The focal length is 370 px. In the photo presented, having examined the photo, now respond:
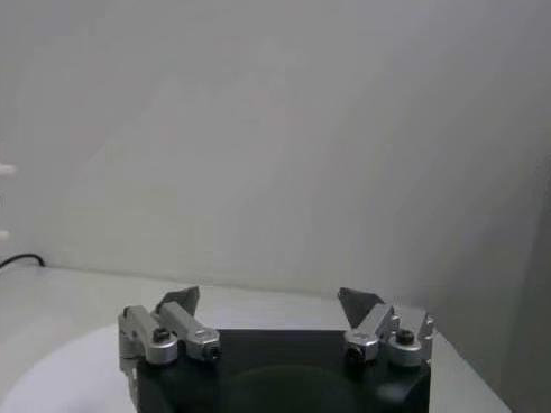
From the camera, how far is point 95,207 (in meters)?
0.60

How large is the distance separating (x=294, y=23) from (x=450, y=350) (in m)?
0.50

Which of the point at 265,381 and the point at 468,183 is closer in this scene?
the point at 265,381

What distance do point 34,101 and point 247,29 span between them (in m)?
0.37

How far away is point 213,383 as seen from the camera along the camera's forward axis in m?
0.13

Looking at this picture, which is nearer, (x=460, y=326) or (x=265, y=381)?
(x=265, y=381)

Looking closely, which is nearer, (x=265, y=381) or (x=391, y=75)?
(x=265, y=381)

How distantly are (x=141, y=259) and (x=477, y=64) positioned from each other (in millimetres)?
604

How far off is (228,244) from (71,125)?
32.7 centimetres

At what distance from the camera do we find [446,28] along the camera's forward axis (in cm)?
54.9

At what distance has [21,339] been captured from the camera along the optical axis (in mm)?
382

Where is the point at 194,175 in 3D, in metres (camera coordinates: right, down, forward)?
(-0.132, -0.050, 0.589)

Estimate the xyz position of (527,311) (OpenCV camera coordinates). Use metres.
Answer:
(0.401, 0.167, 0.606)

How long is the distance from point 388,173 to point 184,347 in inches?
19.39

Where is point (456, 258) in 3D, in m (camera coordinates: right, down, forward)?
(0.284, 0.082, 0.597)

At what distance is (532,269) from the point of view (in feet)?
1.95

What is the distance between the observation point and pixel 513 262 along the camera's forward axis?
1.952 ft

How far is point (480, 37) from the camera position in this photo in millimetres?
549

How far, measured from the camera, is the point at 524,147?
1.866 ft

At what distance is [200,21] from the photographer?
56.0 cm

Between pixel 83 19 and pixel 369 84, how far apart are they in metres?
0.46
